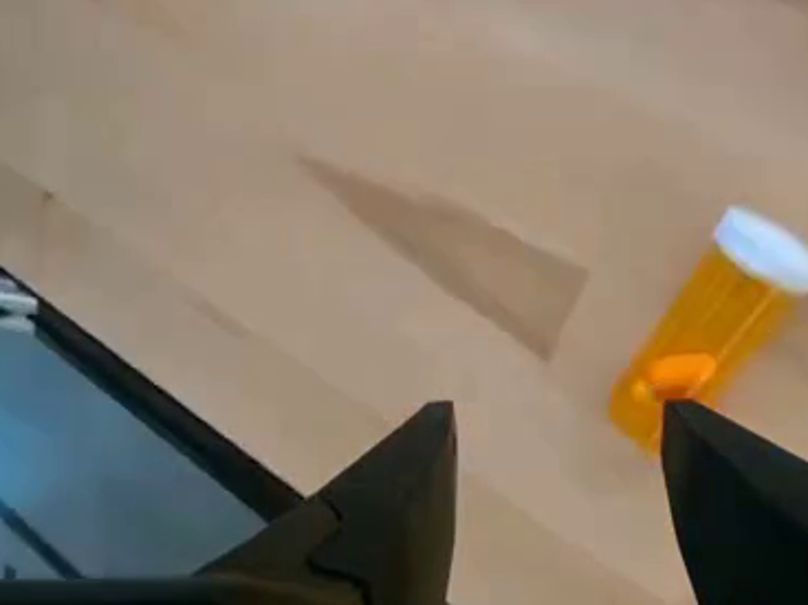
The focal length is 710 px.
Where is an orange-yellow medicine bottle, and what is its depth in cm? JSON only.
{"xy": [760, 269], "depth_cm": 16.2}
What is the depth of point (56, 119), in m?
0.31
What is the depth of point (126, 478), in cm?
33.0
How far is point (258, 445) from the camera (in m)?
0.28
